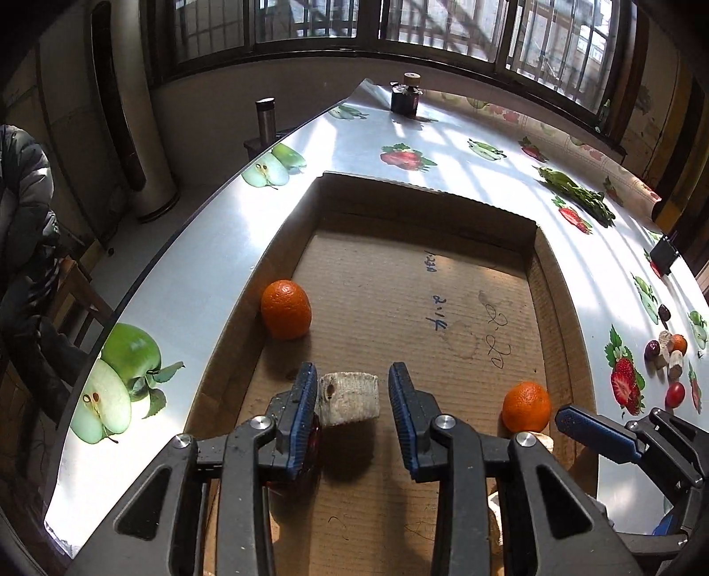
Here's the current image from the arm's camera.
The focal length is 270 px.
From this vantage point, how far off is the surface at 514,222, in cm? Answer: 20.3
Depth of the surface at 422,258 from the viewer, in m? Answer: 0.207
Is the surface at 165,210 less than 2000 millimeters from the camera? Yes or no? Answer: Yes
